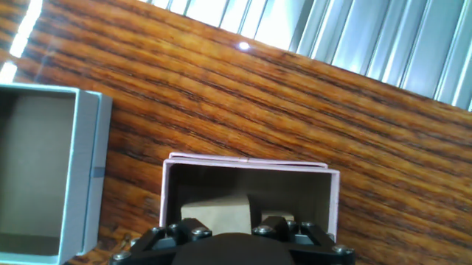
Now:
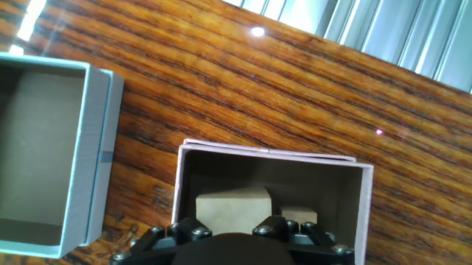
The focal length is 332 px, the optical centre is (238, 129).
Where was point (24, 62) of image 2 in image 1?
[18, 88]
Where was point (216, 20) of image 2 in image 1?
[196, 40]
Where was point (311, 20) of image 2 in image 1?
[284, 37]
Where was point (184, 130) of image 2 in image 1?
[171, 144]
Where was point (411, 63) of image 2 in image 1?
[377, 73]
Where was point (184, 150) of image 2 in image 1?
[168, 164]
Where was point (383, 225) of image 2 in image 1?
[358, 225]
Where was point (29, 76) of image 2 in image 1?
[23, 99]
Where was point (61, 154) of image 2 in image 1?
[56, 170]
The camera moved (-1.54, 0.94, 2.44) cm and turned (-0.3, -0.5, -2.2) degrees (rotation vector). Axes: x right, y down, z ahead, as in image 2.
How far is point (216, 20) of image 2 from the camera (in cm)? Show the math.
Match in image 1: (196, 40)
Lens distortion: small
Without the rotation = (196, 40) rotated by (0.3, 0.5, 2.2) degrees = (202, 37)
Parallax in y = 37 − 20 = 17 px
Pixels from centre = 37 − 129 = -92 px
Depth = (focal length × move down − pixels from centre × move ahead) / parallax = (332 × 0.94 − (-92) × 2.44) / 17 = (312.08 − (-224.48)) / 17 = 536.56 / 17 = 31.6 cm
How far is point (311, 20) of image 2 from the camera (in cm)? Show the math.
Match in image 1: (284, 37)
Lens distortion: small
Without the rotation = (284, 37) rotated by (0.3, 0.5, 2.2) degrees = (291, 37)
Parallax in x = 291 − 311 = -20 px
Pixels from centre = 291 − 238 = 53 px
Depth = (focal length × move right − pixels from centre × move ahead) / parallax = (332 × (-1.54) − 53 × 2.44) / (-20) = (-511.28 − 129.32) / (-20) = -640.6 / (-20) = 32.0 cm
